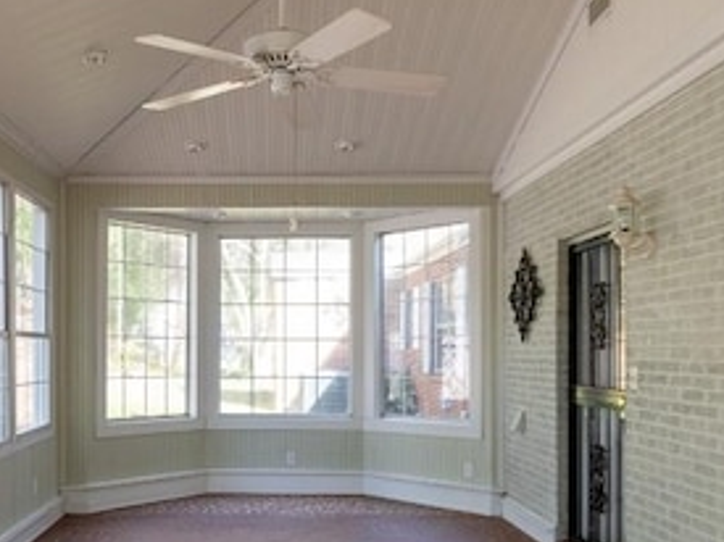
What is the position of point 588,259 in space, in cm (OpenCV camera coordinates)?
(141, -5, 566)

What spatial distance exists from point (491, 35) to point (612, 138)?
114cm

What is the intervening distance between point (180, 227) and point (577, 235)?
3.46 m

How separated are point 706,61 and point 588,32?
147 cm

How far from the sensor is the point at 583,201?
17.9 ft

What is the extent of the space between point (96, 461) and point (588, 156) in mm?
4314

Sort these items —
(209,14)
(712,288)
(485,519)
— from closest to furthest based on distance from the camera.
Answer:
(712,288) < (209,14) < (485,519)

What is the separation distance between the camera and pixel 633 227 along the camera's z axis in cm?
450

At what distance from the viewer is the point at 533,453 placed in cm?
620

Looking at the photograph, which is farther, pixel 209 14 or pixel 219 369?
pixel 219 369

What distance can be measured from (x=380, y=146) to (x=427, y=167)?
1.68ft

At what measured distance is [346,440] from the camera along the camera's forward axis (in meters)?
7.59

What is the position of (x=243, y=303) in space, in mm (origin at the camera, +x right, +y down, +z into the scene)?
(-1105, 309, 7642)

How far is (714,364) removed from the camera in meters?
3.85

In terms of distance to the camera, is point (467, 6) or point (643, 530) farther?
point (467, 6)

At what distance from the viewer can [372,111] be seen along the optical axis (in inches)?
249

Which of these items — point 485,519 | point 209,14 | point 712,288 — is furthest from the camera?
point 485,519

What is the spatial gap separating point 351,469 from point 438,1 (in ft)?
13.4

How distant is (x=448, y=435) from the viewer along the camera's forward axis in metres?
7.08

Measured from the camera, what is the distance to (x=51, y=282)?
6295 millimetres

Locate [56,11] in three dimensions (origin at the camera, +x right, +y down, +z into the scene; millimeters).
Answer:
(-1508, -1266, 4105)

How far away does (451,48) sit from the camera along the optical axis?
18.9 feet
